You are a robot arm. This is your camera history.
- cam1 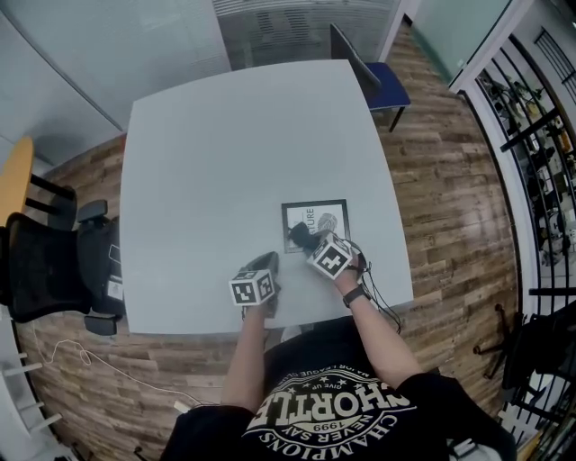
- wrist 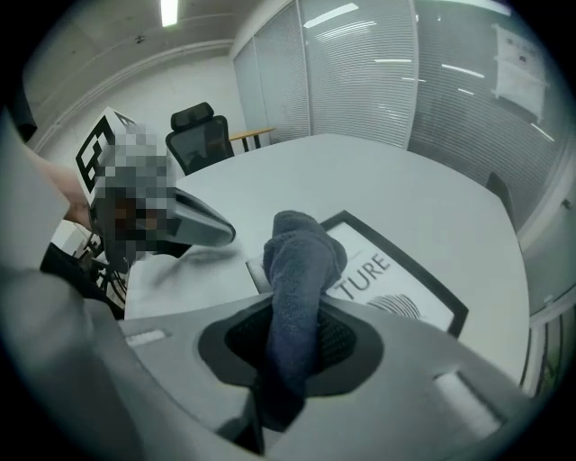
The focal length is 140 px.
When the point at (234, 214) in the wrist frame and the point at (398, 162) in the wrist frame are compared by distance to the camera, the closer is the point at (234, 214) in the wrist frame.
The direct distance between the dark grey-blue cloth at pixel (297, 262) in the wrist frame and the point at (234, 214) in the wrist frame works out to 17.9 cm.
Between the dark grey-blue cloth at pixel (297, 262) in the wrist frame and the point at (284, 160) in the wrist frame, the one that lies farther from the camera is the point at (284, 160) in the wrist frame.
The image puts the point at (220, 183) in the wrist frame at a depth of 34.5 cm.
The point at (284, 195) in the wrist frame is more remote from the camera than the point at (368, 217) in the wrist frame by 6.8 cm.
